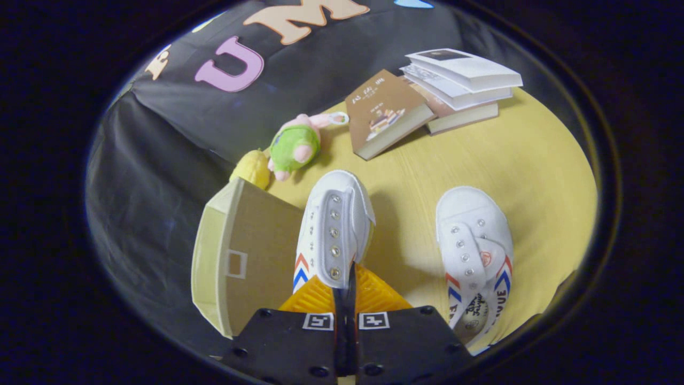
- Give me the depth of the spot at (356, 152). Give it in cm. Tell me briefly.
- Close to 31.6 cm.
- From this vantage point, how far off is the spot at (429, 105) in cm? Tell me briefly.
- I'd say 25.9 cm.
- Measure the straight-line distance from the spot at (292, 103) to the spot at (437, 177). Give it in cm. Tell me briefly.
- 66.5 cm
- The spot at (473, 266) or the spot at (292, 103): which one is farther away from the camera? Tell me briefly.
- The spot at (292, 103).
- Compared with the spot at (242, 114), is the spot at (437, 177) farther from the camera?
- no
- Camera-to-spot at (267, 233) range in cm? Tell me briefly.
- Somewhere near 23.5 cm.
